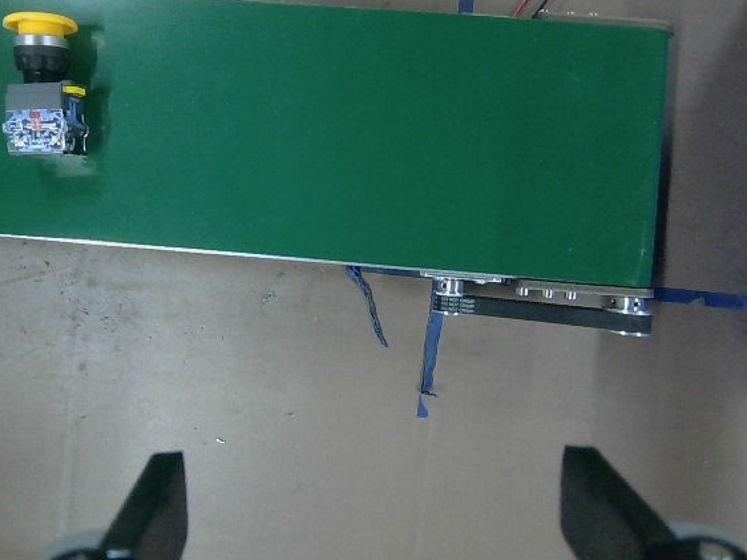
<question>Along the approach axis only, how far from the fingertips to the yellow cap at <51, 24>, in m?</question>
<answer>roughly 0.214 m</answer>
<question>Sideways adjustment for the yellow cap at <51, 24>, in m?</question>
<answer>0.170 m to the left</answer>
